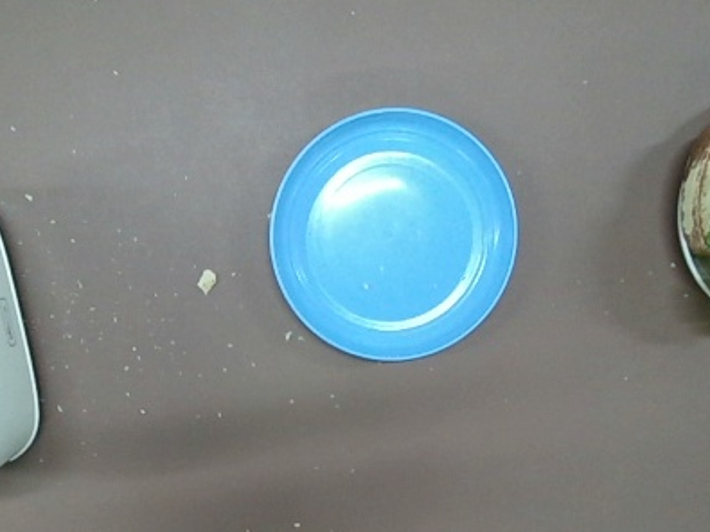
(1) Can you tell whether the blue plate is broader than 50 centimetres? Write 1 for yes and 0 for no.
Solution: 0
